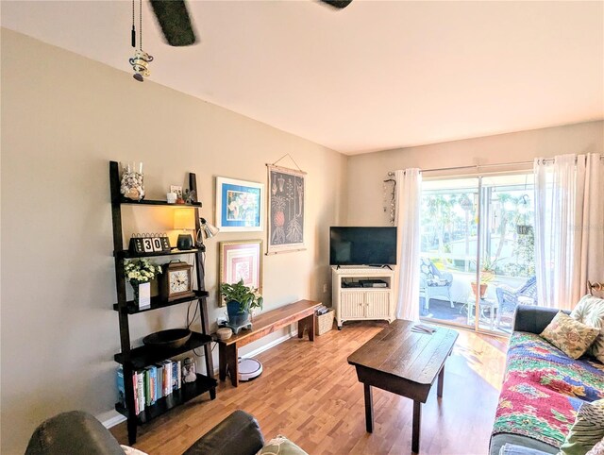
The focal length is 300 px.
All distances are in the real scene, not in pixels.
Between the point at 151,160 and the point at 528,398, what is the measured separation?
9.77ft

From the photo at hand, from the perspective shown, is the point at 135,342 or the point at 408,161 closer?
the point at 135,342

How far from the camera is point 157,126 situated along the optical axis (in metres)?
2.38

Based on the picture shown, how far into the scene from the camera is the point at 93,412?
205cm

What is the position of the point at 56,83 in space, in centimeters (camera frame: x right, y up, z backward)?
(-155, 91, -187)

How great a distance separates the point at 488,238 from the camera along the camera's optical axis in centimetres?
388

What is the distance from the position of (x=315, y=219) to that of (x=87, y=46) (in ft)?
9.90

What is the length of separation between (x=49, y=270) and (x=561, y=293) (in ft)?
15.2

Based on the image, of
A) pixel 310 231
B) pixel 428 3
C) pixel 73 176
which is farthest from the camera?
pixel 310 231

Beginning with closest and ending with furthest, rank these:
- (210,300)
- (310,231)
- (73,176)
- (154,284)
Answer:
1. (73,176)
2. (154,284)
3. (210,300)
4. (310,231)

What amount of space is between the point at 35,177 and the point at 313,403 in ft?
8.26

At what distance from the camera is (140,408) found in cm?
207

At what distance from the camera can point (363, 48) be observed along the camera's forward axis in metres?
1.88

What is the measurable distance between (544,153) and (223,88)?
3607 mm

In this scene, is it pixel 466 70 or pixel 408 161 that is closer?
pixel 466 70

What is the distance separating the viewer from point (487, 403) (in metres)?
2.42

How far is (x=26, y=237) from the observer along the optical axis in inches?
70.1

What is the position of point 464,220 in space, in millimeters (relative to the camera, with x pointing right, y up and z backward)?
(2224, 97, -4055)

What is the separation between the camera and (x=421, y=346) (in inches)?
90.9

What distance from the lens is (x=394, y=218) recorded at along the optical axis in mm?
4414

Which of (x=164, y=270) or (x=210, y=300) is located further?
(x=210, y=300)

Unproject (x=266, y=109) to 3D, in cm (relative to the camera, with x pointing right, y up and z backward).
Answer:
(-35, 116, -292)

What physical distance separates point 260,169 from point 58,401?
251 cm
